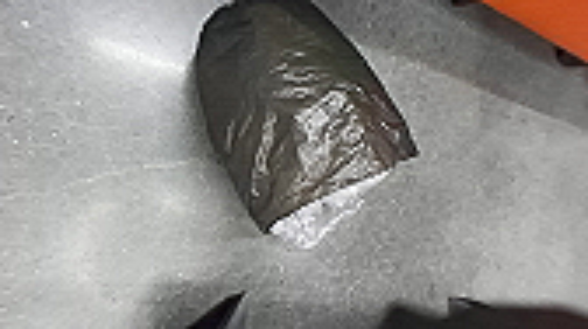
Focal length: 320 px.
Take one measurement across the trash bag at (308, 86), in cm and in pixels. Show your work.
True size ≈ 22.8 cm
Opposite edges: (210, 139), (361, 58)
Apparent size = √((361 - 210)² + (139 - 58)²) = 171 px
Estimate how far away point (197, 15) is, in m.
0.52
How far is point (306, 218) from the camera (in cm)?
56.3
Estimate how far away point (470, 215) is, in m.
0.81
